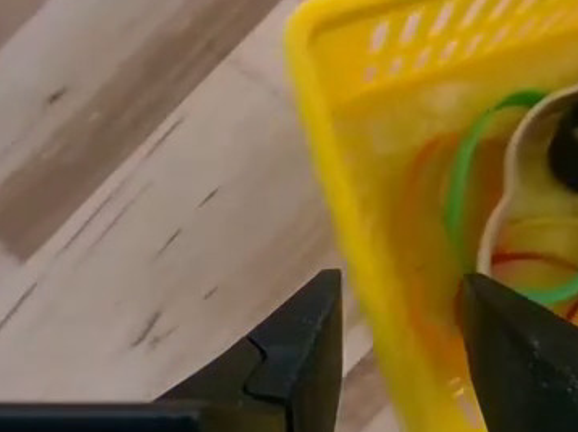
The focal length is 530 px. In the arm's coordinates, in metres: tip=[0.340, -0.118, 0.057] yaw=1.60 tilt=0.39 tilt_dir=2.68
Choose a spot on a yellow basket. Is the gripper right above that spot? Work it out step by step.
Yellow basket: pixel (493, 23)
Going straight down, the gripper lands at: (398, 298)
Gap right in the picture ≈ 0.027 m
Gap up in the picture ≈ 0.062 m
Picture right, in the arm's axes = (cos(yaw), sin(yaw)) = (cos(1.60), sin(1.60)) = (-0.029, 1.000)
Picture up, in the arm's axes = (-sin(yaw), cos(yaw)) = (-1.000, -0.029)
Move = gap right × picture right + gap up × picture up = 0.027 × (-0.029, 1.000) + 0.062 × (-1.000, -0.029) = (-0.063, 0.025) m
New position = tip + move = (0.340, -0.118) + (-0.063, 0.025) = (0.277, -0.093) m
Distance to move = √((-0.063)² + 0.025²) = 0.068 m
Lined up (within 0.02 m)? 0.068 ≥ 0.02, so no
